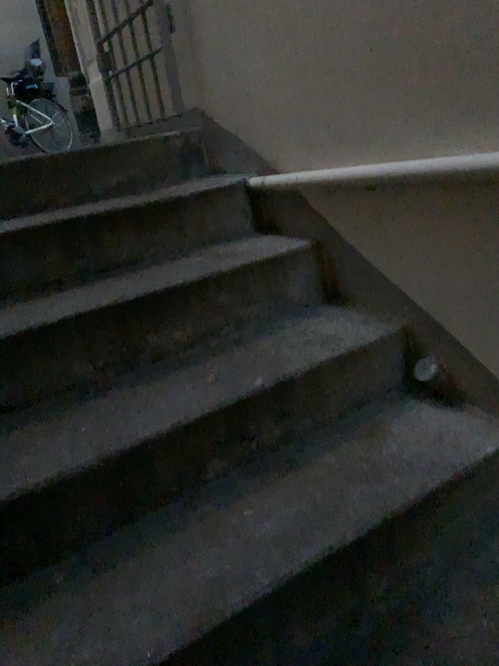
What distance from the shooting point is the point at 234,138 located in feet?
6.11

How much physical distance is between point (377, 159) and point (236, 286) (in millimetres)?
478

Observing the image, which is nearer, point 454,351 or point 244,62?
point 454,351

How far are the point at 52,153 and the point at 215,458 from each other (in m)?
1.26

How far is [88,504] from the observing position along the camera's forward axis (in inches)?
41.3

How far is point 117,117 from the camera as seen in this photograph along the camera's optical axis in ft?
8.66

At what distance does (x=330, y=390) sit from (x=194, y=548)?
49 centimetres

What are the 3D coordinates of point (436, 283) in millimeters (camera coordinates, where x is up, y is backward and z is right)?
(97, -1271, 434)

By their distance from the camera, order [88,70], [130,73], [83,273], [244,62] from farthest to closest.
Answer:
[88,70] > [130,73] > [244,62] > [83,273]

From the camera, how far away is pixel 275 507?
1072mm

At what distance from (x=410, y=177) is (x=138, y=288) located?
69cm

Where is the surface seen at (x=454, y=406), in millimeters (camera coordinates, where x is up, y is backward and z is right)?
(-194, -1337, 500)

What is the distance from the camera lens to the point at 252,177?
1.70m

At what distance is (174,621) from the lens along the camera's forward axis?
86 cm

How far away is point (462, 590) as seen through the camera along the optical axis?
3.47 ft

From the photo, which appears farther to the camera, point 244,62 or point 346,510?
point 244,62

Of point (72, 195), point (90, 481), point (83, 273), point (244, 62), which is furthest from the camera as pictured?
point (72, 195)

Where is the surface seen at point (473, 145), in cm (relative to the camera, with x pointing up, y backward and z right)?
(35, -106, 43)

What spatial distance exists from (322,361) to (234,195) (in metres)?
0.75

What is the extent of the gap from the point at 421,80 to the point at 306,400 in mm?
717

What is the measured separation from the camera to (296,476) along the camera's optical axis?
1.16m

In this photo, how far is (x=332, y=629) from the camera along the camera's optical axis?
1001 mm

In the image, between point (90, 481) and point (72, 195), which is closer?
point (90, 481)
